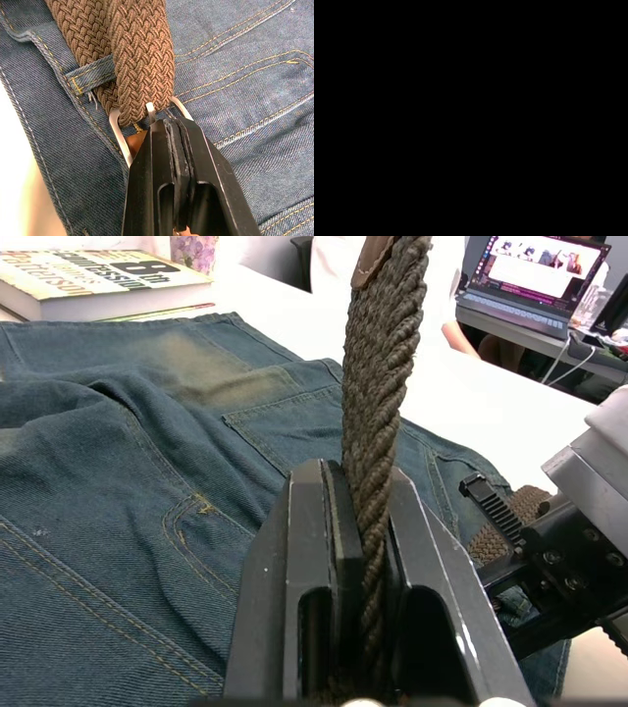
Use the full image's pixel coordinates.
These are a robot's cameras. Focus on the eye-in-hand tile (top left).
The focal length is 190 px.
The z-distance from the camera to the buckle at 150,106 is 9.8 cm.
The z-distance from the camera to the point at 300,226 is 10.6 cm.
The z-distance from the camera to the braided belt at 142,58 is 9.1 cm.
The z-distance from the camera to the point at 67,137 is 11.0 cm.
